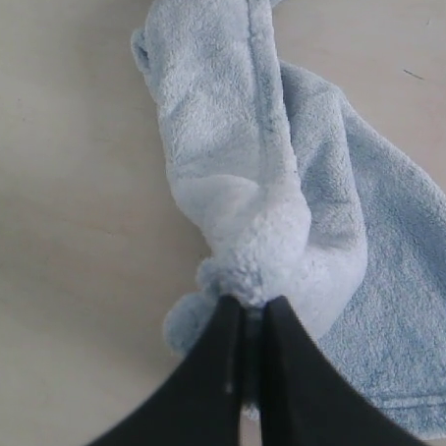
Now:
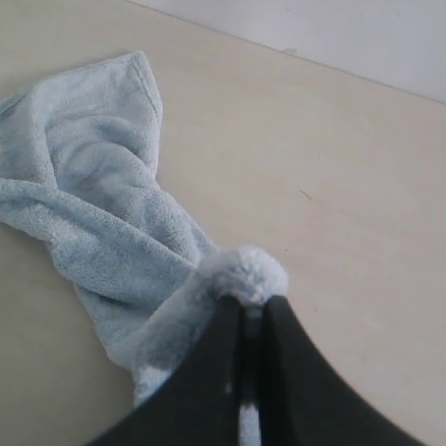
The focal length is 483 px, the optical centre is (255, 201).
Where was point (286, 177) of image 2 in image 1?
[377, 57]
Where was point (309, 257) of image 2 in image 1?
[421, 157]
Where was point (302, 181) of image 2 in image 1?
[399, 58]
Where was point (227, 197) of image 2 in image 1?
hidden
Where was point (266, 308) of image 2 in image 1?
on the gripper
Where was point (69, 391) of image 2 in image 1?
[123, 352]
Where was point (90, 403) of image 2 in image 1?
[150, 365]
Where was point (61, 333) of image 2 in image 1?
[110, 282]
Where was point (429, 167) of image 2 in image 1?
out of view
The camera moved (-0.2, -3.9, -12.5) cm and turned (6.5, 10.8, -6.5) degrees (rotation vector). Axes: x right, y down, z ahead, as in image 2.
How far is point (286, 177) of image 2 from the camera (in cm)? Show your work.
Match in image 1: (377, 57)
Lens distortion: small
With the camera's turn undone = (377, 57) rotated by (-6.5, -10.8, 6.5) degrees = (293, 127)
Shift in y = 127 − 177 = -50 px
Pixels from centre = 127 − 201 = -74 px
Depth = (focal length × move down − pixels from centre × move ahead) / shift = (483 × (-3.9) − (-74) × (-12.5)) / (-50) = (-1883.7 − 925) / (-50) = -2808.7 / (-50) = 56.2 cm
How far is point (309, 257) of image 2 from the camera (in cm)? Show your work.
Match in image 1: (421, 157)
Lens distortion: small
With the camera's turn undone = (421, 157) rotated by (-6.5, -10.8, 6.5) degrees = (325, 226)
Shift in y = 226 − 257 = -31 px
Pixels from centre = 226 − 201 = 25 px
Depth = (focal length × move down − pixels from centre × move ahead) / shift = (483 × (-3.9) − 25 × (-12.5)) / (-31) = (-1883.7 − (-312.5)) / (-31) = -1571.2 / (-31) = 50.7 cm
